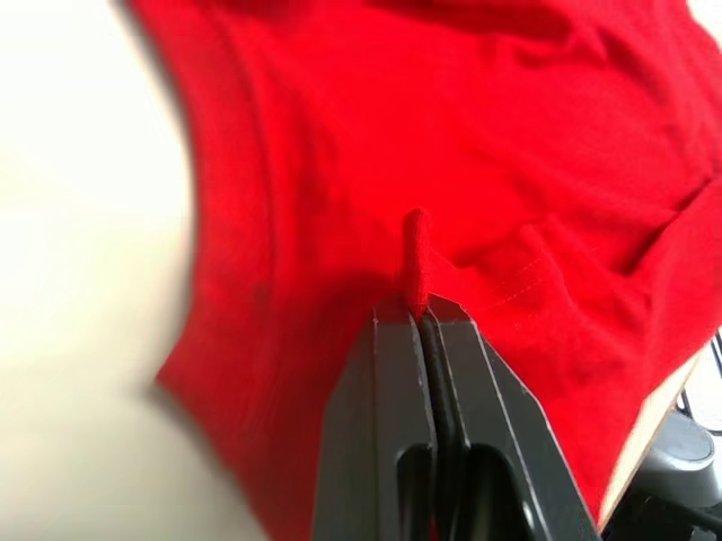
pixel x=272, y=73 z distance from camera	11.8 cm
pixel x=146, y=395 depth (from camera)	9.6 cm
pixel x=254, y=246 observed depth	10.6 cm
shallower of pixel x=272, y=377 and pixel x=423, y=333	Pixel x=423, y=333
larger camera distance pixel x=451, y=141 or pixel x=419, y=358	Pixel x=451, y=141
